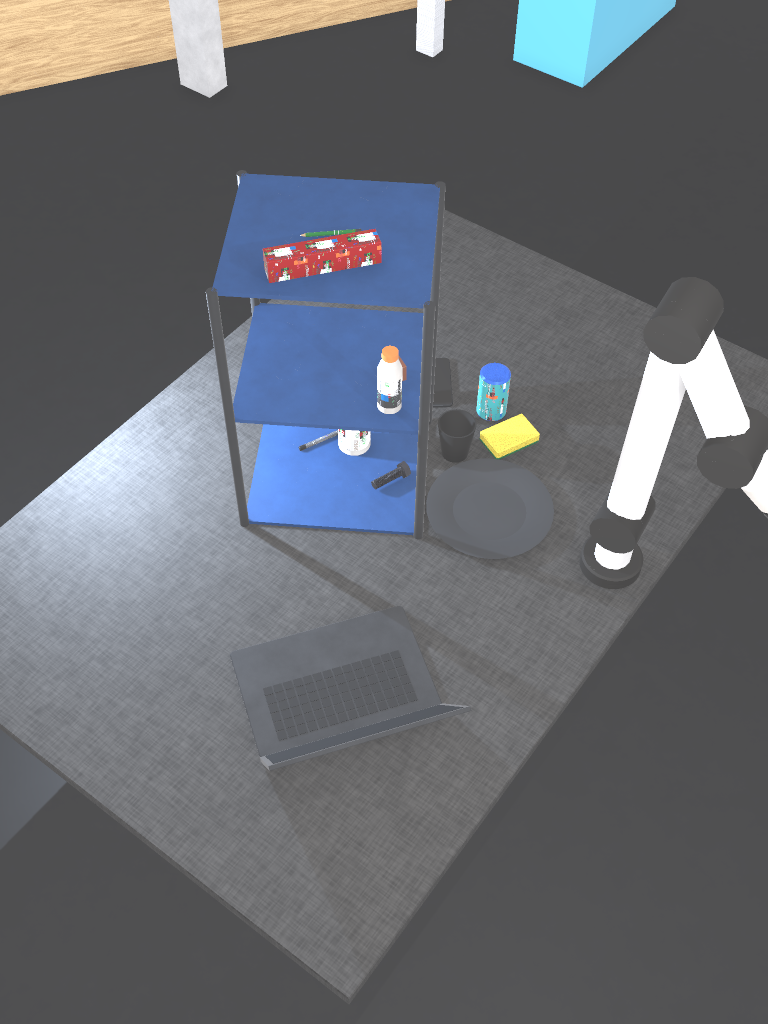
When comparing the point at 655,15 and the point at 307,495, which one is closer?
the point at 307,495

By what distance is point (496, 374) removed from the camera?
251.9cm

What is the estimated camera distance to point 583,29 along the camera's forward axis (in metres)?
4.50

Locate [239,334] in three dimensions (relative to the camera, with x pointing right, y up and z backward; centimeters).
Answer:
(-33.8, 41.5, -276.4)

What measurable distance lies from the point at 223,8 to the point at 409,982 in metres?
3.77

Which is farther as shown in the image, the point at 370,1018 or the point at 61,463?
the point at 61,463

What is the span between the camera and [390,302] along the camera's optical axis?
75.47 inches

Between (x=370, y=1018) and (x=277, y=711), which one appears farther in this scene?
(x=370, y=1018)

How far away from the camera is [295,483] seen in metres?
2.48

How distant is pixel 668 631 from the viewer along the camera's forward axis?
3.13 m

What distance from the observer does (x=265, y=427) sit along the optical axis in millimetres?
2574

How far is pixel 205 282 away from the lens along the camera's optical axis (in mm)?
3964

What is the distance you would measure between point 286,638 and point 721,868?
4.043 feet

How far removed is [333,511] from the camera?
2.43 metres

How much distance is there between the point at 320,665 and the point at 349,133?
285.8 centimetres

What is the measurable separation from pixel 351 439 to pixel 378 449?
79mm

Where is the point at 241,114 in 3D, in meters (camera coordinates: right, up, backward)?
(-0.549, 1.532, -4.558)
